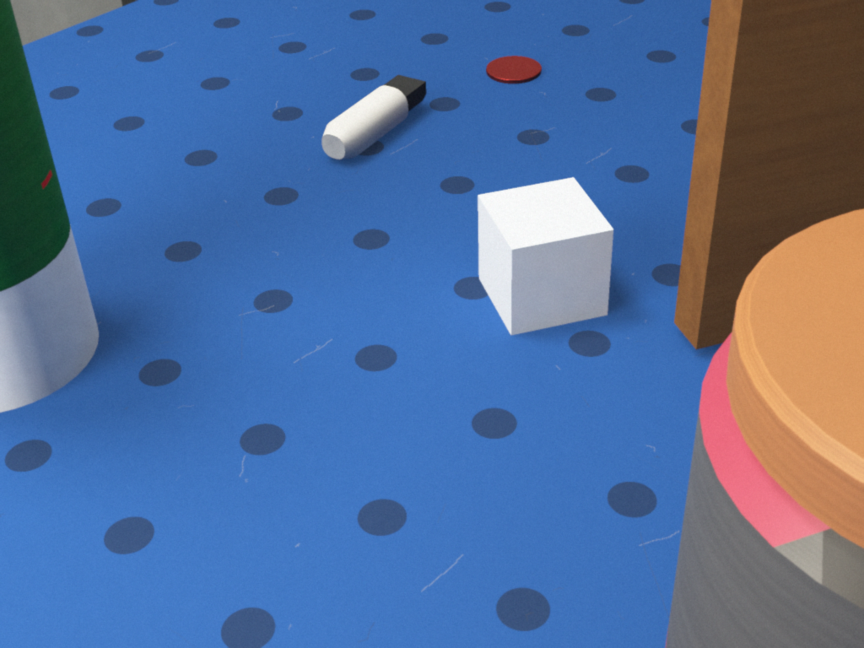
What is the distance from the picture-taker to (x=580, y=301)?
0.359m

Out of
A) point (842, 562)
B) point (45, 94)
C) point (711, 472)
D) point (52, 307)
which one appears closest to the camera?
point (842, 562)

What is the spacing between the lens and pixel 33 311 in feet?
1.076

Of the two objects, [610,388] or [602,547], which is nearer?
[602,547]

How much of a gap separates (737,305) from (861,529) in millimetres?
42

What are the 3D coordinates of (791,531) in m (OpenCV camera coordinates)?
(0.052, 0.030, 0.168)

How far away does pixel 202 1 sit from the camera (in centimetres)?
58.0

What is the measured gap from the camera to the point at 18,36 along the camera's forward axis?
0.306m

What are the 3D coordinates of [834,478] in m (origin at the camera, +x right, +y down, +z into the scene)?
(0.055, 0.021, 0.158)

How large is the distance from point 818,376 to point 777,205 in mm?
164

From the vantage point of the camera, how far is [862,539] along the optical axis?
0.521 feet

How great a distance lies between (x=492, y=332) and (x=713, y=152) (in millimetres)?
90

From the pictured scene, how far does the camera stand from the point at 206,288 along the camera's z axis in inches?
15.14

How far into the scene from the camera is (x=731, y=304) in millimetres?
339

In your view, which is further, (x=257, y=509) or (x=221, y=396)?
(x=221, y=396)

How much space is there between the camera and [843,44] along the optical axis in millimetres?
297

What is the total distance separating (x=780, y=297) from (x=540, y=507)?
0.132 m
